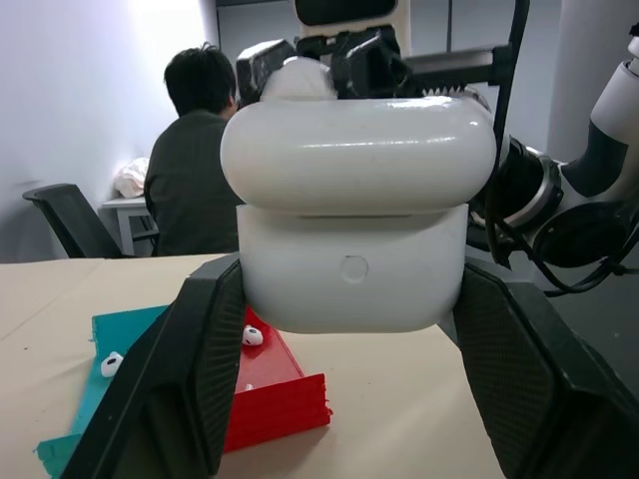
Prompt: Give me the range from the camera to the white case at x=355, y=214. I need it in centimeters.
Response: 7.9 cm.

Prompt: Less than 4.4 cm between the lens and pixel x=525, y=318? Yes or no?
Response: No.

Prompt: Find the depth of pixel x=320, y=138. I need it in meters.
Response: 0.073 m.

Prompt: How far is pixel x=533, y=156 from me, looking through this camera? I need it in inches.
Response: 11.5 in.

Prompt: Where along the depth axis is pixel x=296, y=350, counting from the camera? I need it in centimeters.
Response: 33.9 cm.

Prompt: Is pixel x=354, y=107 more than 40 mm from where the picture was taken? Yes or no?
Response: Yes.

